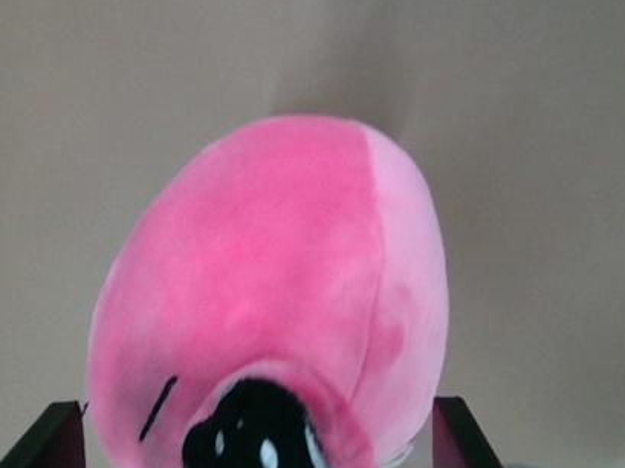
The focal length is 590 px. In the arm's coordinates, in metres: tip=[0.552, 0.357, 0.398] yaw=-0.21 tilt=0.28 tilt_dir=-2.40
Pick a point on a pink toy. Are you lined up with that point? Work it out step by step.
Pink toy: at (268, 341)
Where the gripper would land: (258, 407)
Offset right in the picture ≈ -0.002 m
Offset up in the picture ≈ 0.005 m
Picture right, in the arm's axes = (cos(yaw), sin(yaw)) = (cos(-0.21), sin(-0.21)) = (0.978, -0.208)
Picture up, in the arm's axes = (-sin(yaw), cos(yaw)) = (0.208, 0.978)
Move = offset right × picture right + offset up × picture up = -0.002 × (0.978, -0.208) + 0.005 × (0.208, 0.978) = (-0.001, 0.005) m
Target = tip + move = (0.552, 0.357) + (-0.001, 0.005) = (0.551, 0.362) m
Distance to move = √((-0.001)² + 0.005²) = 0.005 m
Lined up (within 0.02 m)? 0.005 < 0.02, so yes
